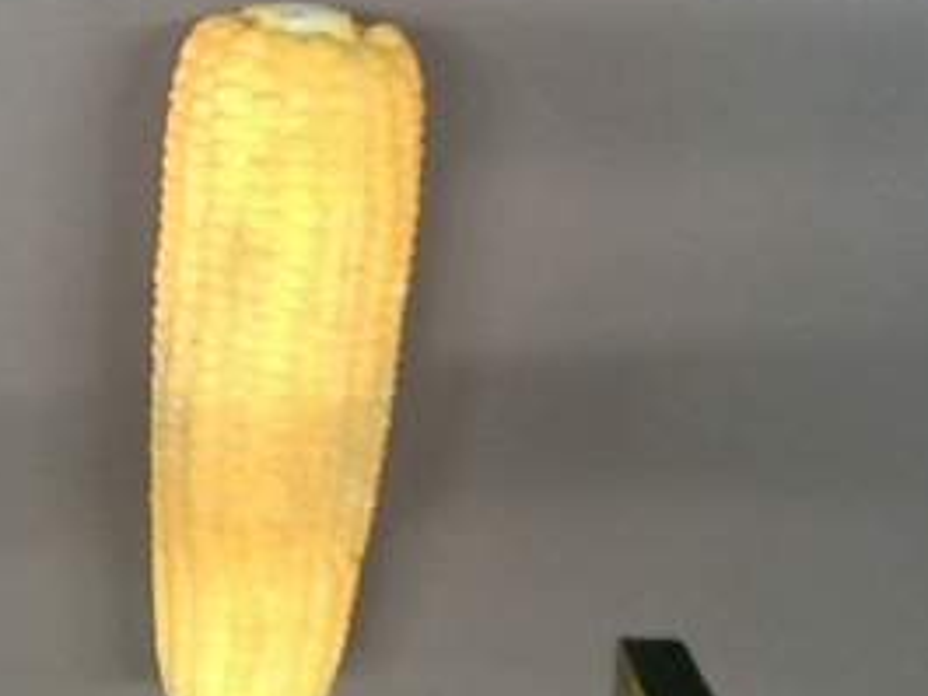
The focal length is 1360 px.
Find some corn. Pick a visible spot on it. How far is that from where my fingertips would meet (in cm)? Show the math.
Where the fingertips would meet: at (227, 669), depth ~ 16.4 cm
Corn: at (295, 103), depth ~ 25.6 cm
Forward = object depth - fingertip depth = 25.6 - 16.4 = 9.2 cm
Right of the fingertips ~ 0.7 cm
Down from the fingertips ~ -7.4 cm
Distance = sqrt(forward**2 + right**2 + down**2) = sqrt(9.2**2 + 0.7**2 + (-7.4)**2) = 11.8 cm
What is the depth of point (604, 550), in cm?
31.7
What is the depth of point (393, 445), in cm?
31.1
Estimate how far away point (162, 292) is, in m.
0.273
